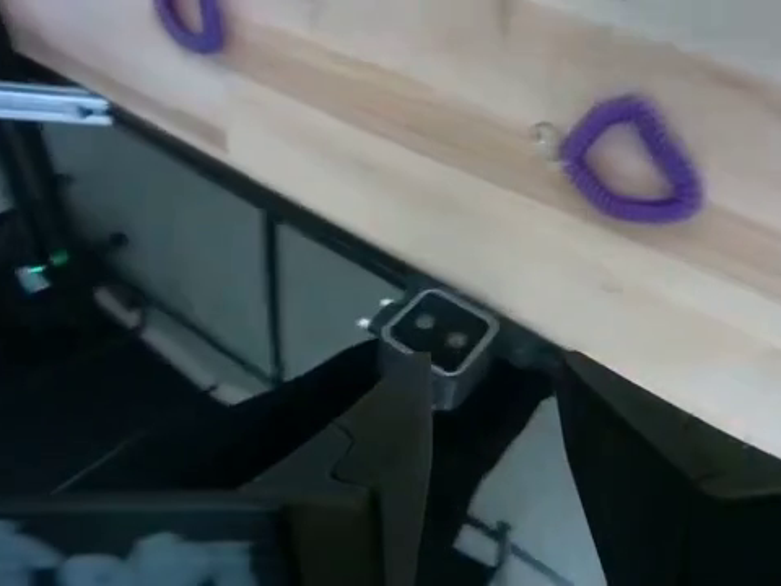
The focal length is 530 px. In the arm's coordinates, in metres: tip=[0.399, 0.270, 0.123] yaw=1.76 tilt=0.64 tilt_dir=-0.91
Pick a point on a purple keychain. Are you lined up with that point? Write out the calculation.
Purple keychain: at (633, 158)
Where the gripper would land, going straight down: (675, 175)
Error right in the image ~ -0.016 m
Error up in the image ~ 0.002 m
Image right, in the arm's axes = (cos(yaw), sin(yaw)) = (cos(1.76), sin(1.76)) = (-0.188, 0.982)
Image up, in the arm's axes = (-sin(yaw), cos(yaw)) = (-0.982, -0.188)
Move = error right * image right + error up * image up = -0.016 * (-0.188, 0.982) + 0.002 * (-0.982, -0.188) = (0.001, -0.016) m
Goal = tip + move = (0.399, 0.270) + (0.001, -0.016) = (0.400, 0.254) m
Length of the move = sqrt(0.001**2 + (-0.016)**2) = 0.016 m
Lined up (within 0.02 m)? 0.016 < 0.02, so yes
